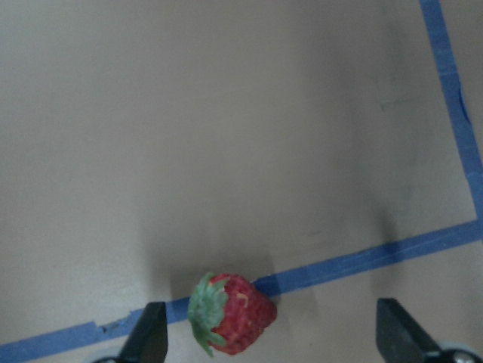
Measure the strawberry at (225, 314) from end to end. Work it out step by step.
True size ≈ 3.2 cm
Edges: (196, 287), (255, 341)
Size in the image = √((255 − 196)² + (341 − 287)²) = 80 px
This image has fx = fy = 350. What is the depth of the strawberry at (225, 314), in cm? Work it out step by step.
Distance = focal length × true size / size in the image = 350 × 3.2 / 80 = 14.0 cm
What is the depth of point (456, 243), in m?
0.168
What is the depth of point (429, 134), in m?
0.168
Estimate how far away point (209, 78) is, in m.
0.163
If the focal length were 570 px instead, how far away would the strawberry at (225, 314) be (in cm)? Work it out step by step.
Distance = focal length × true size / size in the image = 570 × 3.2 / 80 = 22.8 cm
